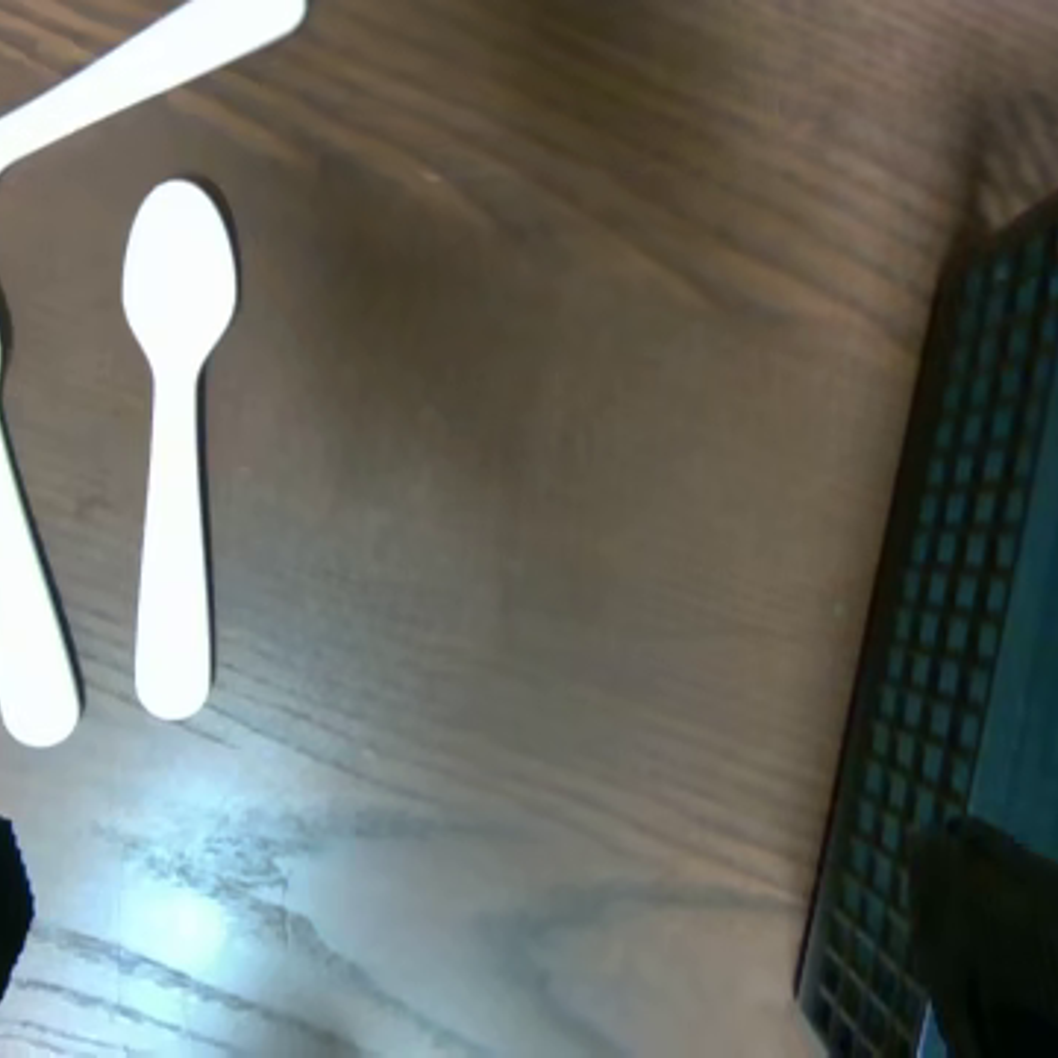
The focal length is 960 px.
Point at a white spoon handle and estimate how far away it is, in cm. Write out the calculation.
Position in the image: (171, 592)
Endpoints: (173, 374), (173, 718)
Size in pixels = 718 - 374 = 344 px
Physical size ≈ 10.7 cm
Distance = focal length * physical size / size in pixels = 960 * 10.7 / 344 = 29.9 cm
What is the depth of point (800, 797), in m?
0.318
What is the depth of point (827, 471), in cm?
31.8
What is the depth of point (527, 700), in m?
0.309
